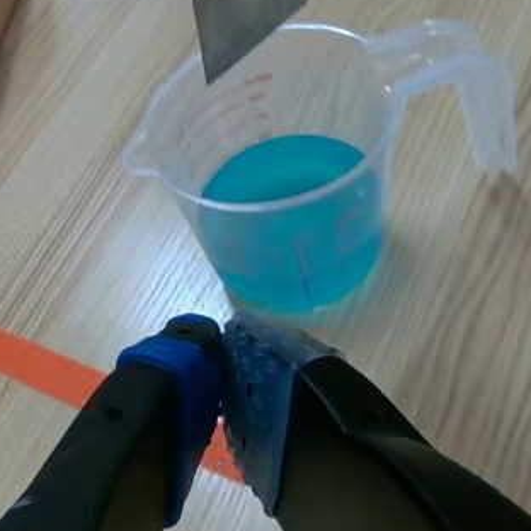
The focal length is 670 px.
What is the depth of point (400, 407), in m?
0.255
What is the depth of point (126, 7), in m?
0.442
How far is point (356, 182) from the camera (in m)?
0.220
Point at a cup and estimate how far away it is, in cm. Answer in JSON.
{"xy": [300, 116], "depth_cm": 28.6}
